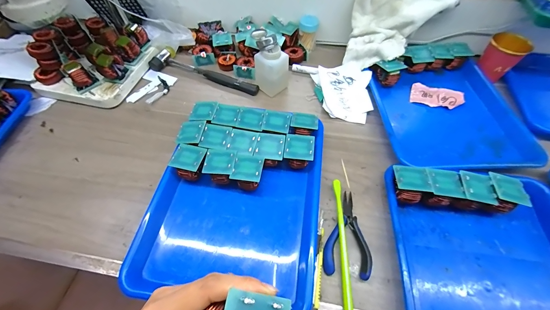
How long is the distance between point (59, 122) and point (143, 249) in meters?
0.368

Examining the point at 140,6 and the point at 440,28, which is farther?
the point at 140,6

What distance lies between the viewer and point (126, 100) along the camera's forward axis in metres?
0.522

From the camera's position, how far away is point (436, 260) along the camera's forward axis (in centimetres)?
33.6

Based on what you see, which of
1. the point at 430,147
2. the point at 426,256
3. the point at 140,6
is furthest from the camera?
the point at 140,6

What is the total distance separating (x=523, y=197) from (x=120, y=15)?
2.877 ft

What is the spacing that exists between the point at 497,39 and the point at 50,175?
3.020 ft

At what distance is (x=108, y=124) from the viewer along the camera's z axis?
49.0cm

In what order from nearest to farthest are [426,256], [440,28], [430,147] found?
[426,256]
[430,147]
[440,28]

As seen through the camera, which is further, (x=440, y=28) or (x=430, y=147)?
(x=440, y=28)

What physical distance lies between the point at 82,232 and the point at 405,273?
1.542ft

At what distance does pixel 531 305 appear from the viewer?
0.313 m

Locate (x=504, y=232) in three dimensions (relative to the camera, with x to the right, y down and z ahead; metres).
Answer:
(0.347, 0.117, 0.363)

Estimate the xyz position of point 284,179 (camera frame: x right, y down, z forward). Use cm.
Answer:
(1.6, 4.3, 41.0)

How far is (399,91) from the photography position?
529 mm

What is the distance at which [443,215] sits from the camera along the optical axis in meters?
0.372

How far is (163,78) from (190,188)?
0.305m

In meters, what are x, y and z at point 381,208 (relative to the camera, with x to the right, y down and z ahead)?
(0.171, 0.086, 0.386)

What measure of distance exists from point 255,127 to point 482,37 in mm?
548

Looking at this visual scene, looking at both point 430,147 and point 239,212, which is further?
point 430,147

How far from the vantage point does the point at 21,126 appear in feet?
1.586

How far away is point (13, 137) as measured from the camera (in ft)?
1.532

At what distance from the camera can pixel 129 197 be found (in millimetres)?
396
